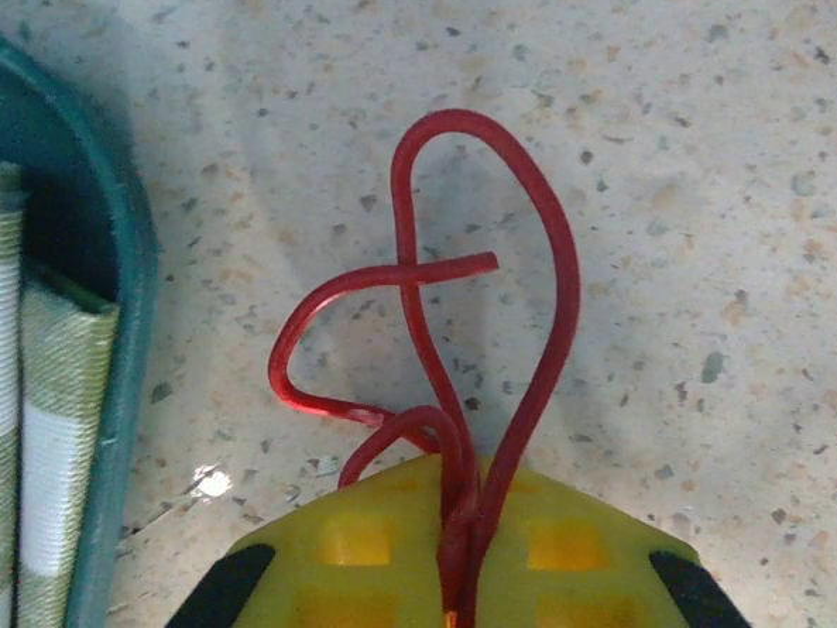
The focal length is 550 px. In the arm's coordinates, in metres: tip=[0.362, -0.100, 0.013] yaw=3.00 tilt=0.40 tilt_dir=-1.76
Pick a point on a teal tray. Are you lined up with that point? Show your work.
Teal tray: at (89, 226)
Spot straight below the gripper: (458, 483)
Offset right in the image: about -0.059 m
Offset up in the image: about 0.045 m
Image right, in the arm's axes = (cos(yaw), sin(yaw)) = (cos(3.00), sin(3.00)) = (-0.990, 0.141)
Image up, in the arm's axes = (-sin(yaw), cos(yaw)) = (-0.141, -0.990)
Move = offset right * image right + offset up * image up = -0.059 * (-0.990, 0.141) + 0.045 * (-0.141, -0.990) = (0.052, -0.053) m
Goal = tip + move = (0.362, -0.100) + (0.052, -0.053) = (0.414, -0.153) m
Distance to move = sqrt(0.052^2 + (-0.053)^2) = 0.074 m
Lined up (within 0.02 m)? 0.074 >= 0.02, so no
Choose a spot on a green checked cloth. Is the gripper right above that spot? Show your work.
Green checked cloth: at (67, 323)
Spot straight below the gripper: (458, 483)
Offset right in the image: about -0.054 m
Offset up in the image: about 0.031 m
Image right, in the arm's axes = (cos(yaw), sin(yaw)) = (cos(3.00), sin(3.00)) = (-0.990, 0.141)
Image up, in the arm's axes = (-sin(yaw), cos(yaw)) = (-0.141, -0.990)
Move = offset right * image right + offset up * image up = -0.054 * (-0.990, 0.141) + 0.031 * (-0.141, -0.990) = (0.049, -0.038) m
Goal = tip + move = (0.362, -0.100) + (0.049, -0.038) = (0.411, -0.138) m
Distance to move = sqrt(0.049^2 + (-0.038)^2) = 0.062 m
Lined up (within 0.02 m)? 0.062 >= 0.02, so no
